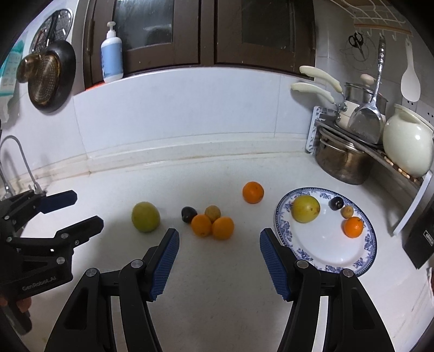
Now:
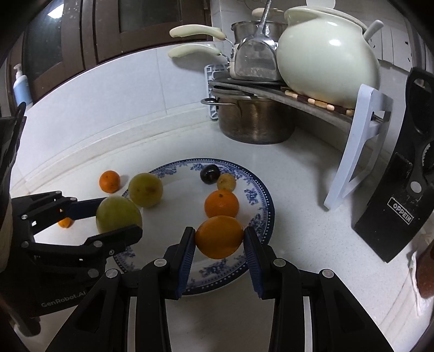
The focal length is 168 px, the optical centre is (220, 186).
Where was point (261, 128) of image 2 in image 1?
[353, 172]
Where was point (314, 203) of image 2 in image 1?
[385, 231]
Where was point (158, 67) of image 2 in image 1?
[279, 93]
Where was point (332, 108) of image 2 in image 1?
[408, 177]
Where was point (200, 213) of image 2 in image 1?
[337, 230]
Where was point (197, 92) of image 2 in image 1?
[301, 125]
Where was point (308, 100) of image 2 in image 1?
[398, 169]
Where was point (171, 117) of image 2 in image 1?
[278, 141]
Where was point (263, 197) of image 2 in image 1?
[367, 224]
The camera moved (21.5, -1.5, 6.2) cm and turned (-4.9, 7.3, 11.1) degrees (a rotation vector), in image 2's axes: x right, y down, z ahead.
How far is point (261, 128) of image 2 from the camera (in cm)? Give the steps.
In image 1: (353, 172)
Lens distortion: too large to triangulate
Depth ≈ 31.6 cm
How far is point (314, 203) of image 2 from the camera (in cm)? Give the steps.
In image 1: (385, 231)
Lens distortion: too large to triangulate
Depth ≈ 20.9 cm
